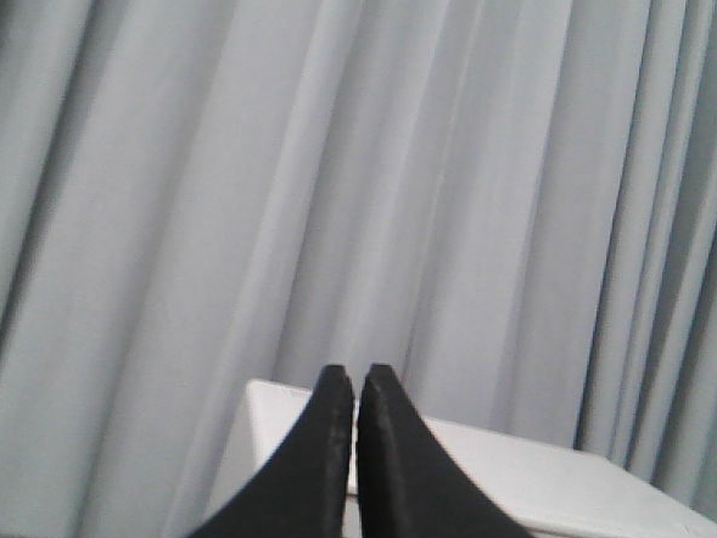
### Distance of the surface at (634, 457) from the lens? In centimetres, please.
76.7 cm

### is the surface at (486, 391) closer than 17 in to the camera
No

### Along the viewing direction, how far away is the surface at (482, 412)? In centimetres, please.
69.0 cm

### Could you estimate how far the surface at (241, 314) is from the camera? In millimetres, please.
618 mm

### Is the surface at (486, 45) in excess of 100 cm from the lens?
No

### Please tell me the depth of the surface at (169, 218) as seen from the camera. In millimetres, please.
618 mm

